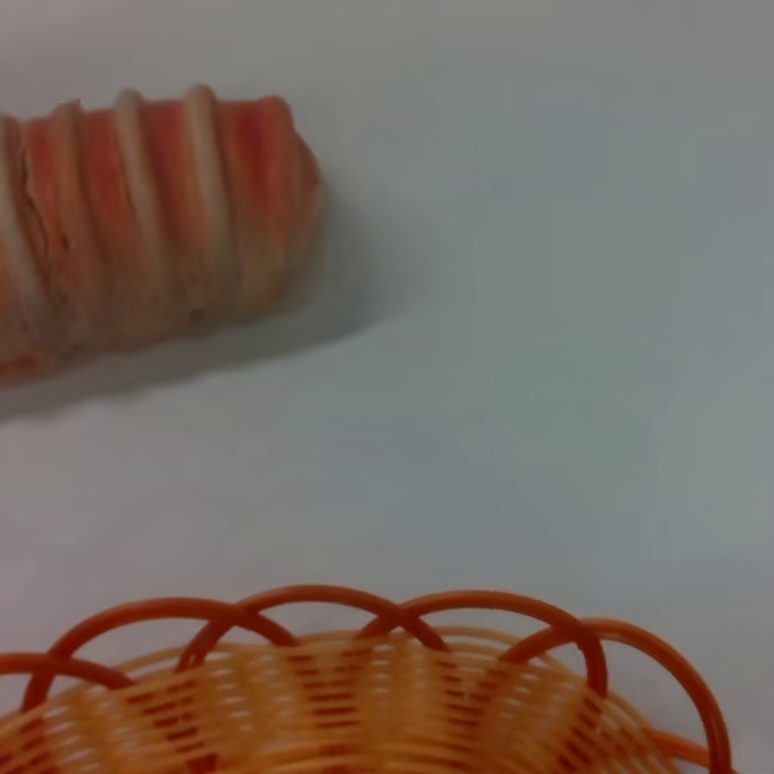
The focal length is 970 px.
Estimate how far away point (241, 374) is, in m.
0.253
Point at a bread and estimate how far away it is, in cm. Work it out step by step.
Position in the image: (131, 210)
Edge pixels: (118, 97), (161, 341)
Span in the image = sqrt((161 - 118)^2 + (341 - 97)^2) = 248 px
True span: about 6.1 cm
Distance = focal length * true span / span in the image = 970 * 6.1 / 248 = 23.9 cm
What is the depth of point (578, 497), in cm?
24.5
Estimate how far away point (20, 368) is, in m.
0.242
